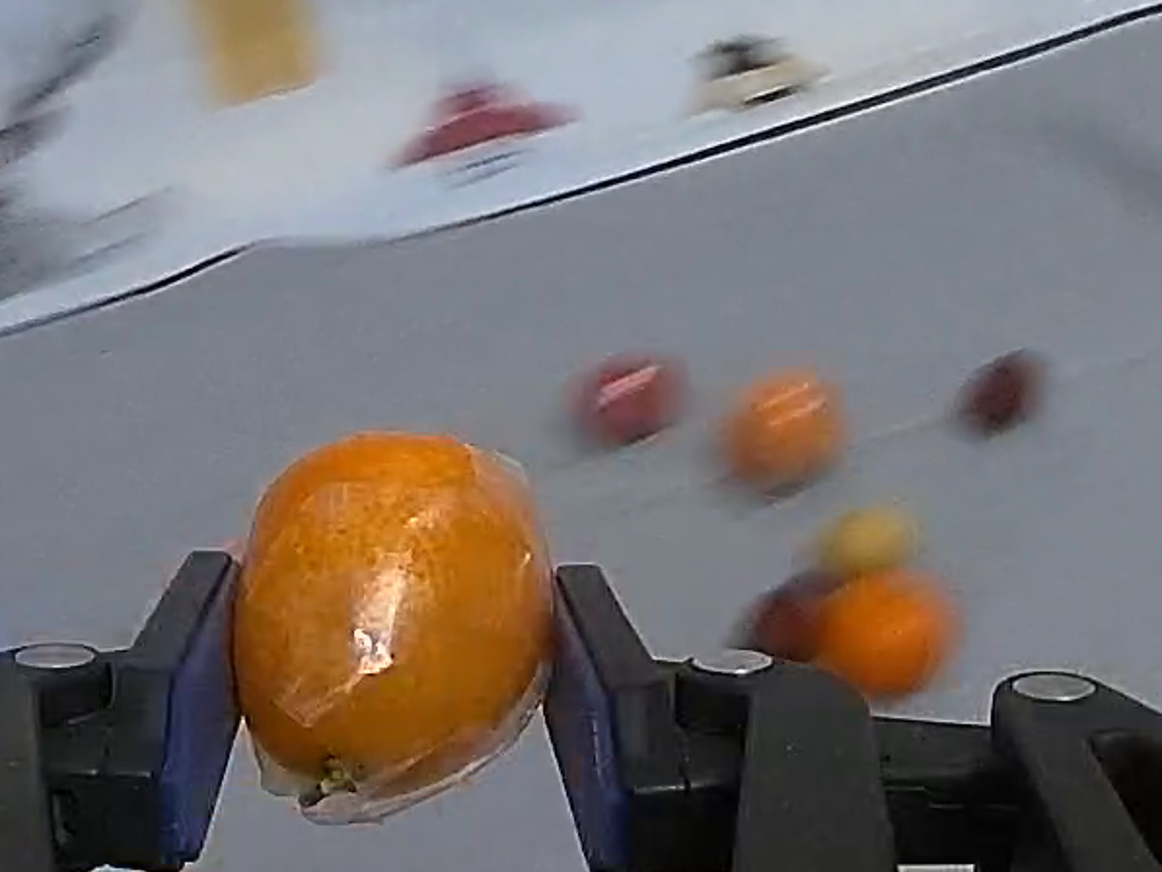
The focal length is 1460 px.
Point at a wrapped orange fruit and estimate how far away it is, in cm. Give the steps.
Location: (392, 604)
Endpoints: (234, 624), (549, 624)
Apparent size = 549 - 234 = 315 px
Actual size: about 2.8 cm
Depth = focal length * actual size / apparent size = 1460 * 2.8 / 315 = 13.0 cm
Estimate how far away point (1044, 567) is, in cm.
41.1
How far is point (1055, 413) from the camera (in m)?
0.46
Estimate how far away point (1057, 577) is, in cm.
40.6
